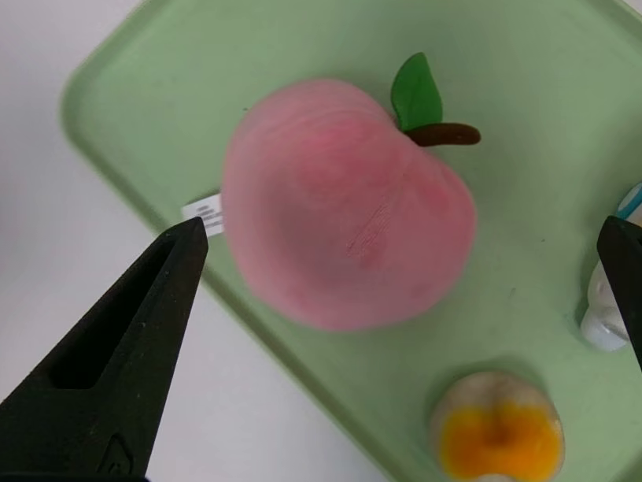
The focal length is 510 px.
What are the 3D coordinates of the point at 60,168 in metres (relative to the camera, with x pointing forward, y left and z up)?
(0.325, 0.159, 0.044)

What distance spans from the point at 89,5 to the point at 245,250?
0.719 ft

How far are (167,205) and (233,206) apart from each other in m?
0.09

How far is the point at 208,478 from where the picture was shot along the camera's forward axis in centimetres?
28.3

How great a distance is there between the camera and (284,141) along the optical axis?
21.1cm

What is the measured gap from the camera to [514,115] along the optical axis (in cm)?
28.2

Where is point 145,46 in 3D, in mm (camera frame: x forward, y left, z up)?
(326, 107, 120)

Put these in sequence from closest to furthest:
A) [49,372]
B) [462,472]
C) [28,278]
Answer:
[49,372], [462,472], [28,278]

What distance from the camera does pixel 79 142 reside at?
318 mm

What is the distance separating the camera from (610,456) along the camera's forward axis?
0.25m

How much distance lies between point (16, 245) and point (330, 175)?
225 mm

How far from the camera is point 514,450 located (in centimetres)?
21.2

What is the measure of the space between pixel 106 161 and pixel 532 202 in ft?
0.82

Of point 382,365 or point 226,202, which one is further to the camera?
point 382,365

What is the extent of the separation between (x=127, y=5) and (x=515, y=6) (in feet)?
0.79

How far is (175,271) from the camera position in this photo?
0.334 feet

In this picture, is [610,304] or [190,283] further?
[610,304]

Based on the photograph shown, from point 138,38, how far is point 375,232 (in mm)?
222

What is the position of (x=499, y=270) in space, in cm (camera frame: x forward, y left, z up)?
(27.1, -9.7, -1.6)

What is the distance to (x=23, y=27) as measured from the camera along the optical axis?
1.129ft

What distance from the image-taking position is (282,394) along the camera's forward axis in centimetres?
28.3

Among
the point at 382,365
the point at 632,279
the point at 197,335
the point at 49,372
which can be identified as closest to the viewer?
the point at 49,372

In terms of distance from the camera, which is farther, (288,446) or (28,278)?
(28,278)
